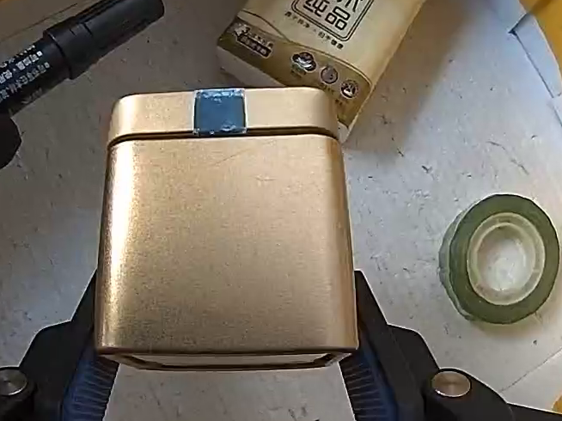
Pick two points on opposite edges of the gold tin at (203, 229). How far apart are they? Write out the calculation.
Actual size ~ 4.5 cm
Edge pixels: (99, 232), (350, 227)
Size in the image = sqrt((350 - 99)**2 + (232 - 227)**2) = 251 px
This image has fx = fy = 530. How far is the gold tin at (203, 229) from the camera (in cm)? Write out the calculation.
Distance from the camera = focal length * actual size / size in the image = 530 * 4.5 / 251 = 9.5 cm
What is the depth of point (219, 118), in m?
0.100
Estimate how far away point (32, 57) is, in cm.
13.1
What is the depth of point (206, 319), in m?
0.084
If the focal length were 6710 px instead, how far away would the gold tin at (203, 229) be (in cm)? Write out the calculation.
Distance from the camera = focal length * actual size / size in the image = 6710 * 4.5 / 251 = 120.3 cm
